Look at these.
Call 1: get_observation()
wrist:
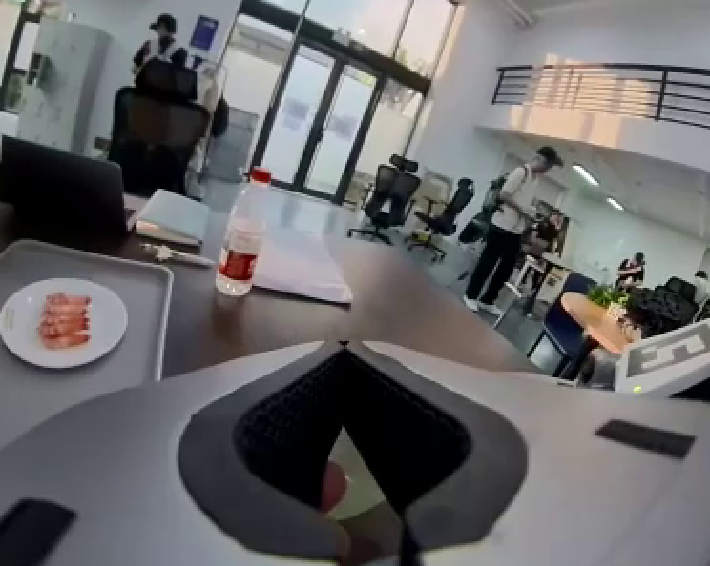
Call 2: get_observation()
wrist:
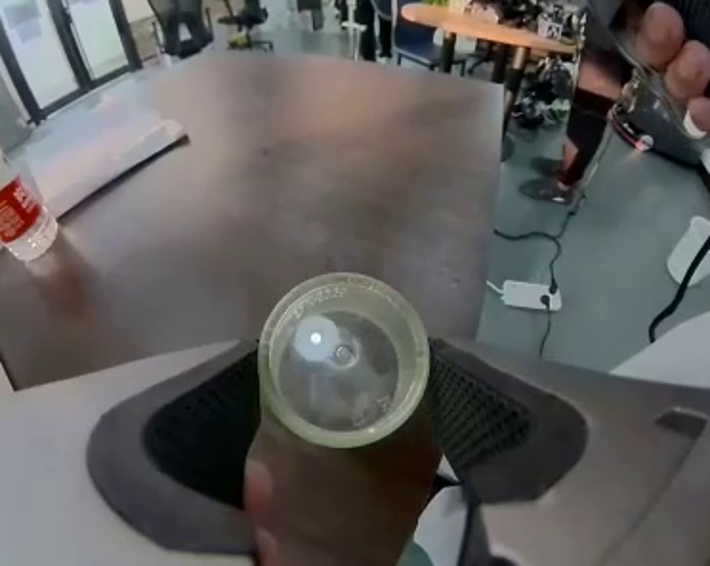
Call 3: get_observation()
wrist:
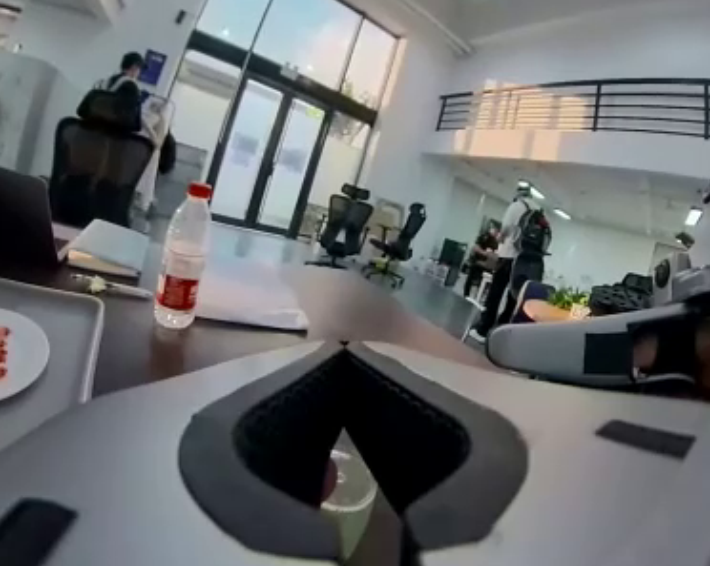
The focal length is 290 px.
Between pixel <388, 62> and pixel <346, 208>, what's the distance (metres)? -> 3.48
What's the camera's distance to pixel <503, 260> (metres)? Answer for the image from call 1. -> 3.02
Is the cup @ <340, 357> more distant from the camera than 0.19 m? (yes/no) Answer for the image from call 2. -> no
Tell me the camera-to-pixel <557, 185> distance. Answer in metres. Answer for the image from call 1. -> 4.63
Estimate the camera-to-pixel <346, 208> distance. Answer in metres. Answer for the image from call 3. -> 3.03
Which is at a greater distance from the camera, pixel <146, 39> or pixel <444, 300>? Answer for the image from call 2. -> pixel <146, 39>
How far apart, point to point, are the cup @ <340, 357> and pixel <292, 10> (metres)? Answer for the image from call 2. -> 5.62
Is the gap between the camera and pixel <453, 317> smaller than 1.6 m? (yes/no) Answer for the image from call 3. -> no
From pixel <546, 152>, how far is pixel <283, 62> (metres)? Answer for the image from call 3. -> 4.17
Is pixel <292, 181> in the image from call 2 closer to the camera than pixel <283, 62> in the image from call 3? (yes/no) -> yes
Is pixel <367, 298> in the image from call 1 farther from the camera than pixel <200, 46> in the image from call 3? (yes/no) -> no
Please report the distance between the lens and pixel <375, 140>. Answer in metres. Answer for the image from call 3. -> 4.53
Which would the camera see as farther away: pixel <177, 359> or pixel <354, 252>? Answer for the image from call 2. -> pixel <354, 252>
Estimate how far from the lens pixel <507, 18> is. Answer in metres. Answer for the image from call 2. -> 0.80
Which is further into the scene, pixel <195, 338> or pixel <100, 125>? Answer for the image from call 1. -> pixel <100, 125>
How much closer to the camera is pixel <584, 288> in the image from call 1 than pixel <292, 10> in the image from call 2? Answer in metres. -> 1.67
